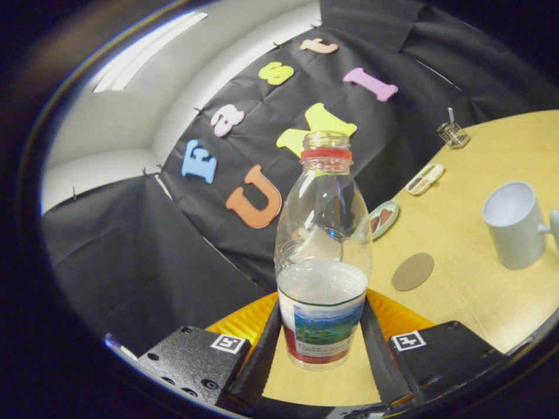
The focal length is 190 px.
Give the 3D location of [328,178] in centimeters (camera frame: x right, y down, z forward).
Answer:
(2.5, -1.9, 9.6)

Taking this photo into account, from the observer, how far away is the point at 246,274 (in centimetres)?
105.7

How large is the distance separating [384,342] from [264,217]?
977 millimetres

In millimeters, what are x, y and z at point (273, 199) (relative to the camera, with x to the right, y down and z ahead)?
(-30, -57, 996)

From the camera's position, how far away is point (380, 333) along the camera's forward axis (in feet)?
0.216

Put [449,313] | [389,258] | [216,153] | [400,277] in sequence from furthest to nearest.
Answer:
[216,153], [389,258], [400,277], [449,313]

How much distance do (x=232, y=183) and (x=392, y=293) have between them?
3.370ft

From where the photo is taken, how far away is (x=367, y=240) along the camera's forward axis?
0.094 m

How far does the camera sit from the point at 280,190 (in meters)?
0.977

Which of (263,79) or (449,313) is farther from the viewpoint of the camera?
(263,79)

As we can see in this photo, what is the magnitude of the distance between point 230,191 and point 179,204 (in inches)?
17.95

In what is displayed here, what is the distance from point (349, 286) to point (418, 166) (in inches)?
35.99

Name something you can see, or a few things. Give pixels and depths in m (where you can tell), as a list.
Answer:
- uncapped bottle (323, 250): 0.090 m
- bench (481, 290)

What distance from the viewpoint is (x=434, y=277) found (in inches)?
8.33

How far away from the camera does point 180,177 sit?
1.310 m

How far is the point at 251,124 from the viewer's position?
1041mm

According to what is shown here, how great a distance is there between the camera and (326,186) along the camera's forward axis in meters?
0.095

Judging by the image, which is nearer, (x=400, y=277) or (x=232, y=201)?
(x=400, y=277)
